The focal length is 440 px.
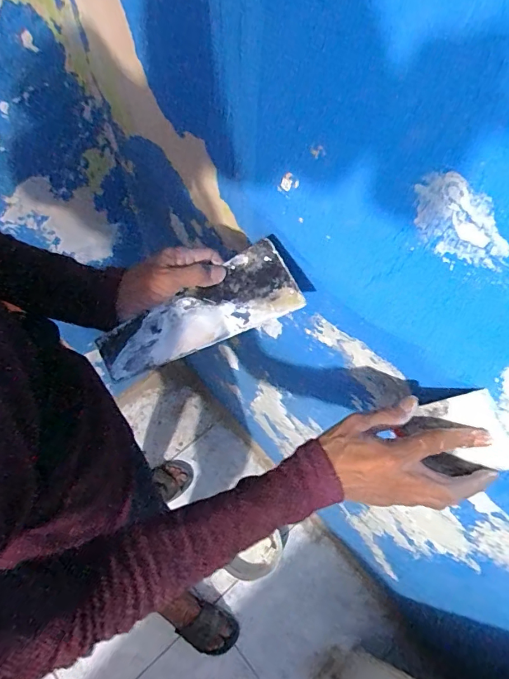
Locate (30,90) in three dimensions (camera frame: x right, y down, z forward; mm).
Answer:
(-313, -347, 610)

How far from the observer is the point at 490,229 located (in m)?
0.279

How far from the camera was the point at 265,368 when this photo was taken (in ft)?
2.743

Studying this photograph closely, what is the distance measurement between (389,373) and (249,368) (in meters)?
0.464

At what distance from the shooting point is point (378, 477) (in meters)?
0.384

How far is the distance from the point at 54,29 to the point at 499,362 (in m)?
0.666

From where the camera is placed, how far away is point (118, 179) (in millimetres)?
818

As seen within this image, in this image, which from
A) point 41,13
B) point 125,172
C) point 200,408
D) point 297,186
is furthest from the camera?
point 200,408

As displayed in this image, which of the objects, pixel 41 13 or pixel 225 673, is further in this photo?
pixel 225 673

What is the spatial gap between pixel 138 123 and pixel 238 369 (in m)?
0.552

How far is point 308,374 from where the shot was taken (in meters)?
0.684

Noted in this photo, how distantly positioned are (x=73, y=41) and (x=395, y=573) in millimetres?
1177

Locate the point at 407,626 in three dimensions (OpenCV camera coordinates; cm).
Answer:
(40.4, 75.8, 115.2)

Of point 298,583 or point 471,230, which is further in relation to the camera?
point 298,583

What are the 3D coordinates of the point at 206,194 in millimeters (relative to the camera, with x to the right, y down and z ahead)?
(-64, -194, 585)

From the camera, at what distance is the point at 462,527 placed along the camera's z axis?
0.566 m

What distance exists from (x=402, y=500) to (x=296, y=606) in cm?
104.4

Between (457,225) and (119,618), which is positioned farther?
(119,618)

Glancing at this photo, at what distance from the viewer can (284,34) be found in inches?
12.53

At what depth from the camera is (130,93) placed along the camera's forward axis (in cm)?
58.5

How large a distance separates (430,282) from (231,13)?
0.267m

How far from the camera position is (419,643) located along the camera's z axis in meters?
1.121

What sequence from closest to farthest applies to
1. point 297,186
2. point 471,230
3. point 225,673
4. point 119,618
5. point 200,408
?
1. point 471,230
2. point 119,618
3. point 297,186
4. point 225,673
5. point 200,408
